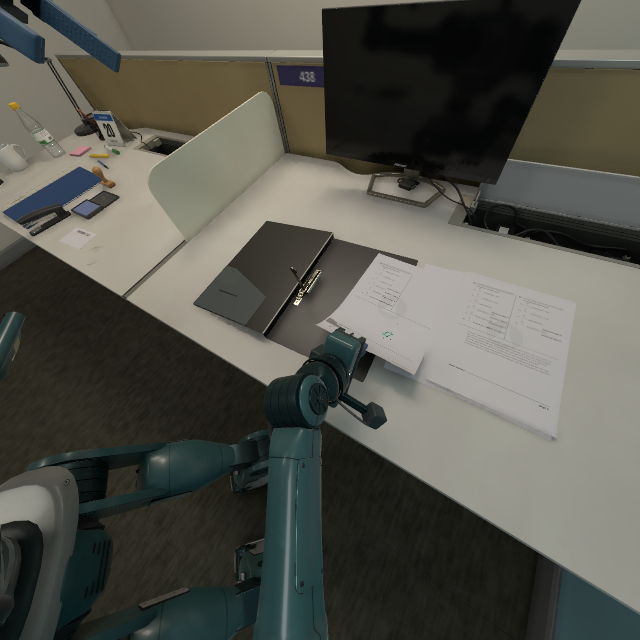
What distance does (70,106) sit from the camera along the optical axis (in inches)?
83.52

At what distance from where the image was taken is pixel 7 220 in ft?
3.390

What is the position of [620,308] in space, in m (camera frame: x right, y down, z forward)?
(0.601, -0.023, 0.515)

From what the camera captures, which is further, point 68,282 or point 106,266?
point 68,282

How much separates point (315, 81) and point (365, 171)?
29.5 cm

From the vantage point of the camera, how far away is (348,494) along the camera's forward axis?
1.026m

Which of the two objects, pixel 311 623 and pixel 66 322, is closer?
pixel 311 623

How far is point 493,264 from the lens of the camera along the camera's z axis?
0.611 m

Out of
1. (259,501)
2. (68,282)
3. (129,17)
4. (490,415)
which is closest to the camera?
(490,415)

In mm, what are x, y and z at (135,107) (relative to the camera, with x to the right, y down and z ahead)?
(-924, -1065, 1291)

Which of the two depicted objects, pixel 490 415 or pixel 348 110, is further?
pixel 348 110

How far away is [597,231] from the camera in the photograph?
64.5 cm

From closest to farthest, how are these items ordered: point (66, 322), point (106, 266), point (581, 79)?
point (581, 79) < point (106, 266) < point (66, 322)

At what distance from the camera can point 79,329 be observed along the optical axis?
167.5cm

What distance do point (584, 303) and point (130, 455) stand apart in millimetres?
986

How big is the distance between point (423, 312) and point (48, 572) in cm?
72.2

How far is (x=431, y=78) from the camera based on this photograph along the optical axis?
0.549 meters

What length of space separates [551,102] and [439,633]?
1487 millimetres

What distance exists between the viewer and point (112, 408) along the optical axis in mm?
1354

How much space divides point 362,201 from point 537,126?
43.5 centimetres

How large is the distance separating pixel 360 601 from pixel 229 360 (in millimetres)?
968

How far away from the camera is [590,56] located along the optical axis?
19.72 inches

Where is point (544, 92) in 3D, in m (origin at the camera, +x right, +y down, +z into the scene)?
(0.488, -0.495, 0.560)
